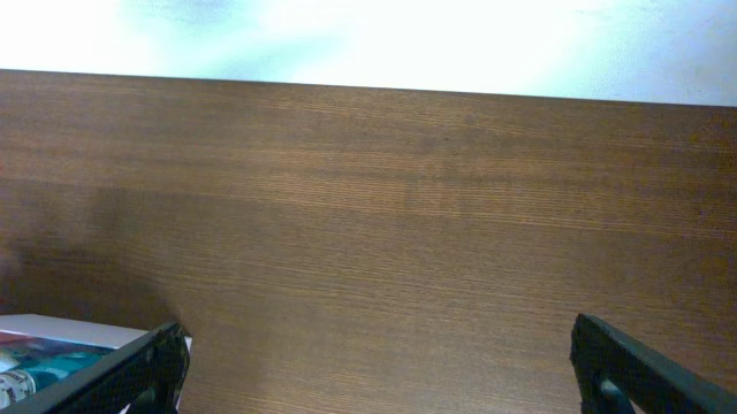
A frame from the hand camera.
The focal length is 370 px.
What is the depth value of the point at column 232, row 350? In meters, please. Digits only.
0.384
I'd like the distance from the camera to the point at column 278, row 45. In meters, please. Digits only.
0.390
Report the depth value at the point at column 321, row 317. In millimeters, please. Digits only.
383
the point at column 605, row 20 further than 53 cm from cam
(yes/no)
No
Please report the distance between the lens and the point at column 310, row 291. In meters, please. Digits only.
0.390
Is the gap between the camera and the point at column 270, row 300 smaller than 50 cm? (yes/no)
Yes
